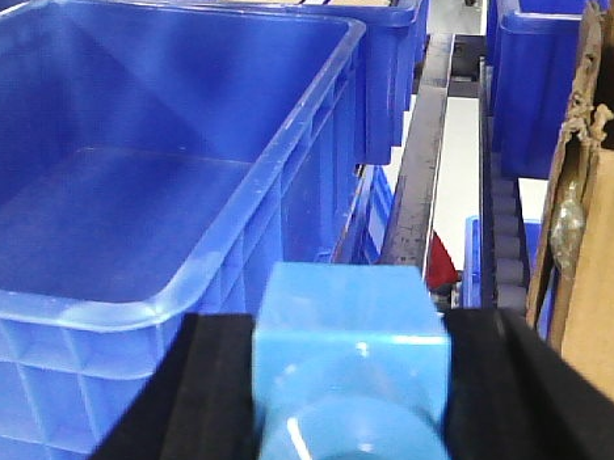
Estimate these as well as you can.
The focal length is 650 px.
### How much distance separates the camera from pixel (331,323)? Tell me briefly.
Roughly 10.1 centimetres from the viewpoint.

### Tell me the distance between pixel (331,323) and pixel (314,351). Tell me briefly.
0.5 centimetres

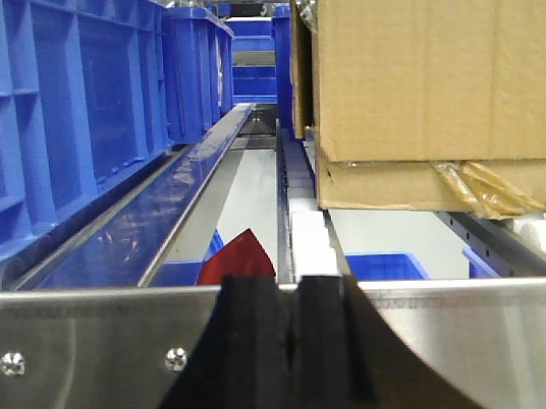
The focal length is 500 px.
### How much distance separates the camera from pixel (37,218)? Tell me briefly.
Roughly 29.6 centimetres from the viewpoint.

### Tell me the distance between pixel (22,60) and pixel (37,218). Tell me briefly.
8.8 centimetres

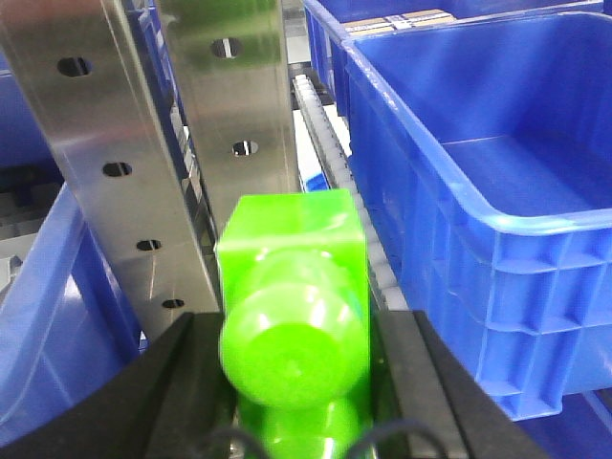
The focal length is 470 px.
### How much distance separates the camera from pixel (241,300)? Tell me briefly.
Roughly 8.9 centimetres from the viewpoint.

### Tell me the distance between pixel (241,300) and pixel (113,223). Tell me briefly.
15.9 centimetres

